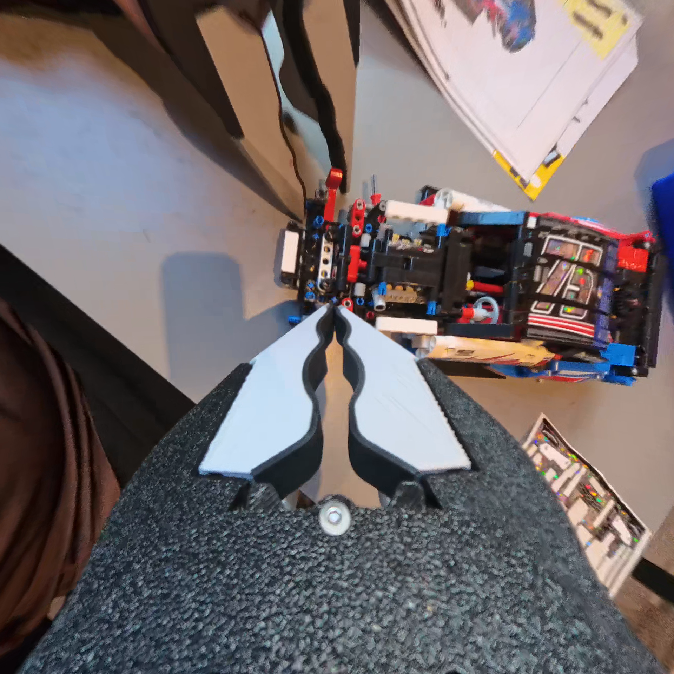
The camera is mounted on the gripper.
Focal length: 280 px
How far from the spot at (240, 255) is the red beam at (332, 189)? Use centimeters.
approx 7.6 cm
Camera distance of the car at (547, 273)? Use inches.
6.6 in, roughly.
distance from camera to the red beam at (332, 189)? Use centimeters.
19.1 cm, roughly.
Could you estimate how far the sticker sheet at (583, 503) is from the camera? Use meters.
0.271 m from the camera.
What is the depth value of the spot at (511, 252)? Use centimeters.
Depth: 16.9 cm.
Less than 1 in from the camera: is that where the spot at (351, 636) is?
No
